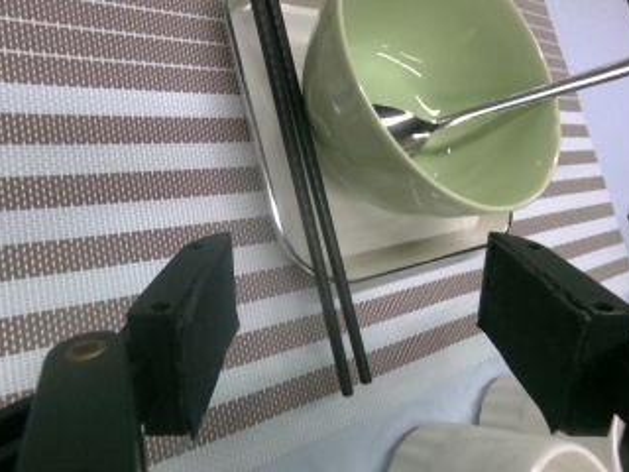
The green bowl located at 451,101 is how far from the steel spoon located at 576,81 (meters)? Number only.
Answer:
0.057
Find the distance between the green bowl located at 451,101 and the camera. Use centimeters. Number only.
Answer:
22.5
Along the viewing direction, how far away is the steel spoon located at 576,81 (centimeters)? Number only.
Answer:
19.3
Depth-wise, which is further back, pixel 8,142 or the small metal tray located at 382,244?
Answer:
small metal tray located at 382,244
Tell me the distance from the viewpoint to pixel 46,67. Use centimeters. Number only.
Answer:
15.2
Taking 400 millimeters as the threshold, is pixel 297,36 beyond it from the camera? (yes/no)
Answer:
No
